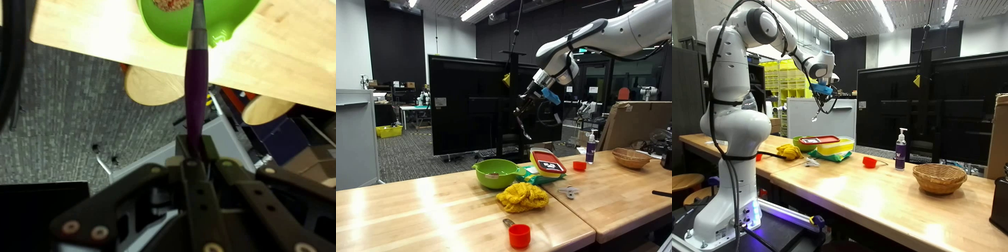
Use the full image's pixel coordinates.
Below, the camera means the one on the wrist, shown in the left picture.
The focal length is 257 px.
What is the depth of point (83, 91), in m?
1.812
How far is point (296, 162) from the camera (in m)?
1.624
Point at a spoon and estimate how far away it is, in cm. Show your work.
Location: (196, 91)
Edge pixels: (184, 78), (208, 79)
Size in pixels = √((208 − 184)² + (79 − 78)²) = 24 px
Actual size ≈ 1.4 cm
Distance = focal length × actual size ÷ size in pixels = 257 × 1.4 ÷ 24 = 15.0 cm
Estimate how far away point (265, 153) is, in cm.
243.8
